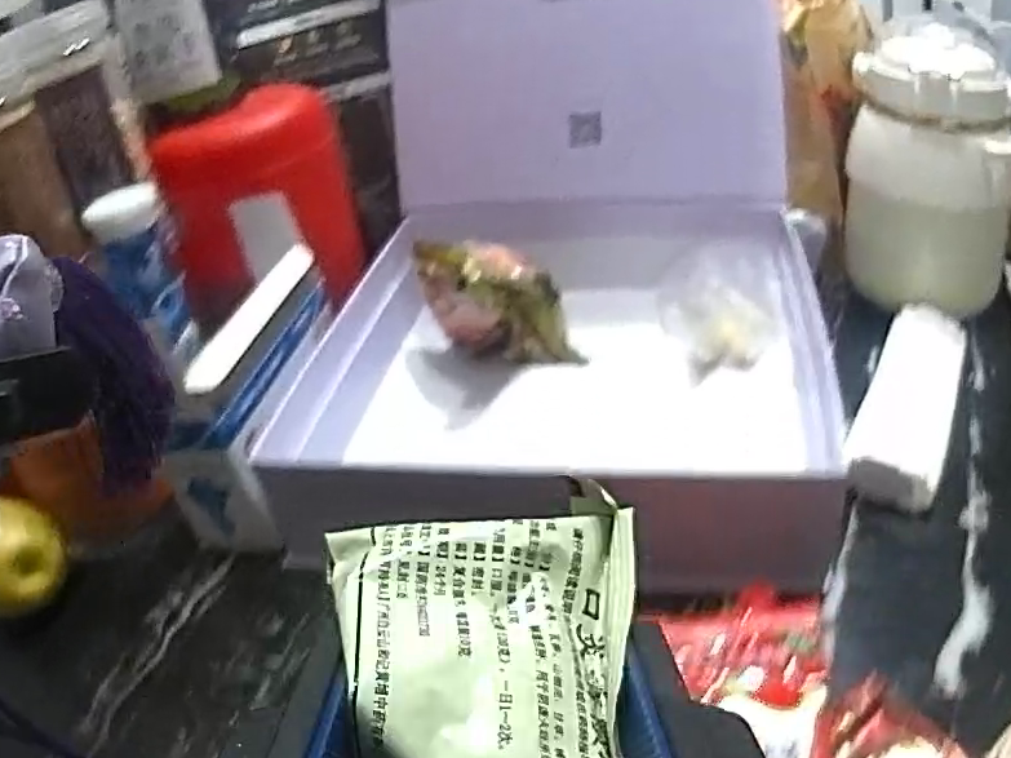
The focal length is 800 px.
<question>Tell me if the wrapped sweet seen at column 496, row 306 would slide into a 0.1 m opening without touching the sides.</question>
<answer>Yes</answer>
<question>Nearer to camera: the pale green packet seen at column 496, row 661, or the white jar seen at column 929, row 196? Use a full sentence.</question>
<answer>Of the pale green packet seen at column 496, row 661 and the white jar seen at column 929, row 196, the lower depth value goes to the pale green packet.</answer>
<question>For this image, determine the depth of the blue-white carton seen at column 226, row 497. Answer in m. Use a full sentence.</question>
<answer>The blue-white carton seen at column 226, row 497 has a depth from the camera of 0.320 m.</answer>
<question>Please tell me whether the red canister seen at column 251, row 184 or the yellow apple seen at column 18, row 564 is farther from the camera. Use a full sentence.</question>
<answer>Of the red canister seen at column 251, row 184 and the yellow apple seen at column 18, row 564, the one with the larger depth is the red canister.</answer>
